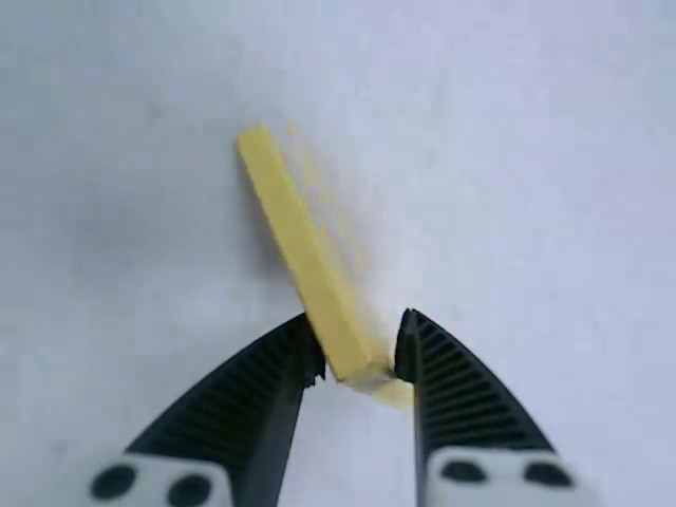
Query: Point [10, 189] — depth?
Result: Approx. 127 millimeters.
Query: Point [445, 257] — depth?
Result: Approx. 130 millimeters.
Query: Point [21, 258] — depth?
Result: Approx. 135 millimeters.
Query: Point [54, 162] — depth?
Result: Approx. 124 millimeters.
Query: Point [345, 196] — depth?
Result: Approx. 126 millimeters.
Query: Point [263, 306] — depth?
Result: Approx. 137 millimeters.
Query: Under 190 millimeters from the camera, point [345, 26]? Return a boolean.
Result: True
